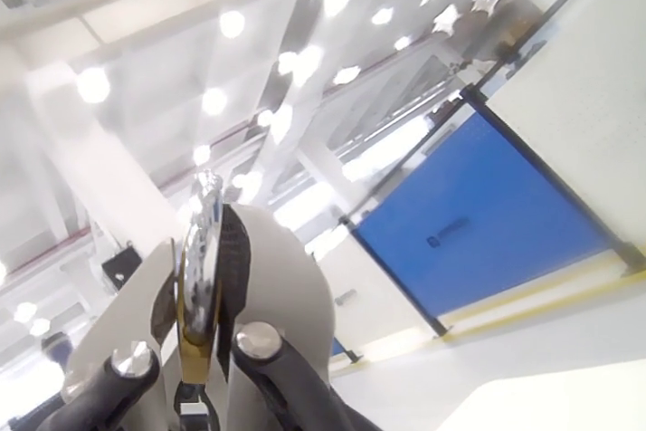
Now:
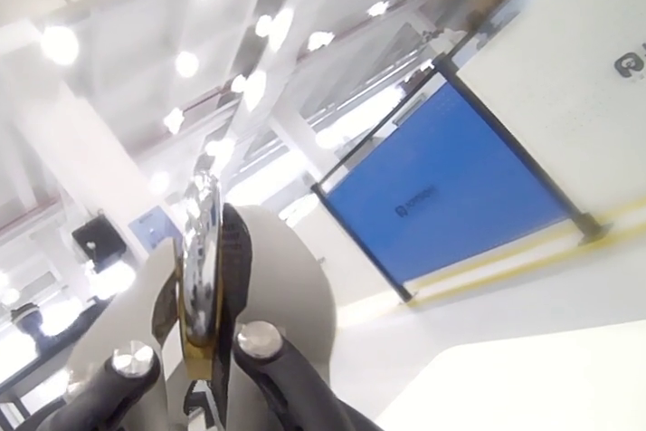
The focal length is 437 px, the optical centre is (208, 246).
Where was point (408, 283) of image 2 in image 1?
[443, 317]
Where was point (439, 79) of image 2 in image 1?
[467, 109]
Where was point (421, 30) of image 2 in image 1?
[448, 62]
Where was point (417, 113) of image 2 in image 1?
[446, 143]
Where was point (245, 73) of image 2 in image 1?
[272, 108]
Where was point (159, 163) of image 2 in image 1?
[187, 196]
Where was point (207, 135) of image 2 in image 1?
[234, 168]
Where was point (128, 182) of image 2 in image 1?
[156, 214]
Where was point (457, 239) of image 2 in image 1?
[492, 270]
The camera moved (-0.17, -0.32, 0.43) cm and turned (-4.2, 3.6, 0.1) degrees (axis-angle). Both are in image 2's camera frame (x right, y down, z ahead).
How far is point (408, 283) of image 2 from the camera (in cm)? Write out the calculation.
Same point in image 1: (443, 317)
Lens distortion: small
Without the rotation = (443, 317) rotated by (4.2, -3.6, -0.1) degrees = (407, 282)
Parallax in x = 407 − 408 = -1 px, too small to triangulate
Depth ≈ 340.2 cm
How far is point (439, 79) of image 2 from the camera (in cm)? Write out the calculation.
Same point in image 1: (467, 109)
Lens distortion: too large to triangulate
Depth ≈ 227.7 cm
